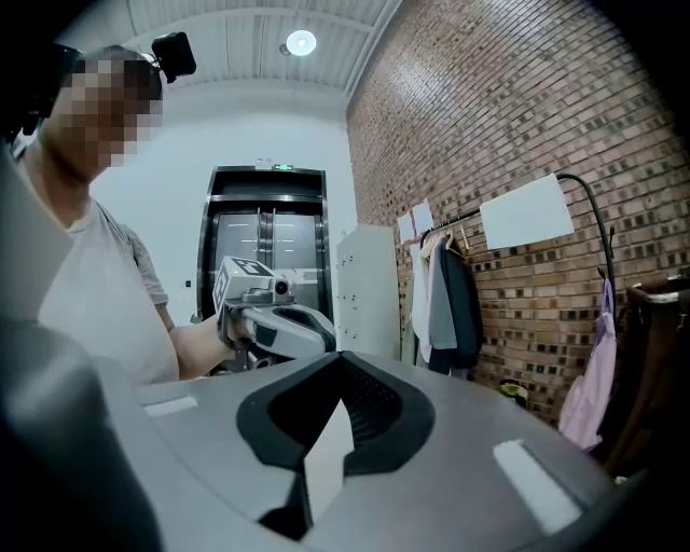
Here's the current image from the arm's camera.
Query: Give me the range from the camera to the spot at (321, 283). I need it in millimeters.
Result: Around 2667 millimeters.
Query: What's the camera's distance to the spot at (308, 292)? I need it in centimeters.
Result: Around 258.5 centimeters.
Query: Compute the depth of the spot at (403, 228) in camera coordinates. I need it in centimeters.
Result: Around 163.3 centimeters.
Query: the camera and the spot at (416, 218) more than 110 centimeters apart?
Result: Yes.
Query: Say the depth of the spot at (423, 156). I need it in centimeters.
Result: Around 125.0 centimeters.
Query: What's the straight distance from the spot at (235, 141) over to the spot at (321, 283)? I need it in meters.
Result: Around 3.131 meters.
